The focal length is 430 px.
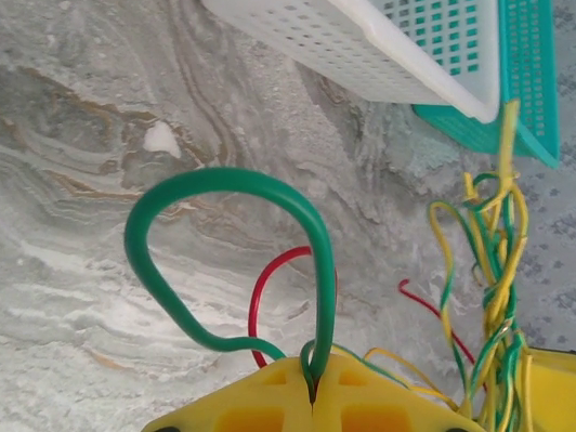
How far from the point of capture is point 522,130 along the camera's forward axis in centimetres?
39.9

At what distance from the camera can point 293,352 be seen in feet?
0.958

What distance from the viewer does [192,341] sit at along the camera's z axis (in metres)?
0.232

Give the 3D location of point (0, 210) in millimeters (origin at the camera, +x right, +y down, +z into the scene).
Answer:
(-113, -2, 171)

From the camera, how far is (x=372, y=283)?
37.5 centimetres

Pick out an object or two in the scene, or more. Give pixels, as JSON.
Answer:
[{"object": "red cable", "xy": [278, 259]}, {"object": "thick green cable", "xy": [235, 173]}]

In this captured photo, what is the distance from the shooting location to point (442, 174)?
0.513 m

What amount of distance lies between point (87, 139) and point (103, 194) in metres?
0.026

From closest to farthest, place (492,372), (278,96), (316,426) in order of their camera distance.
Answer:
(316,426) → (492,372) → (278,96)

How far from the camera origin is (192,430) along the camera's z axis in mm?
63

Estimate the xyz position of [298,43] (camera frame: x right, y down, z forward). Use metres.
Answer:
(0.007, -0.107, 0.265)

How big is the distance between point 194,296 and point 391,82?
0.198 m

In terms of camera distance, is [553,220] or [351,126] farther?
[553,220]

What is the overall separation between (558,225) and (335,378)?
0.713 meters

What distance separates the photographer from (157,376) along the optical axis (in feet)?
0.705

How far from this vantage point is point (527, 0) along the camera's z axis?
1.922ft

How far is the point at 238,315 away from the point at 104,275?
0.087 meters
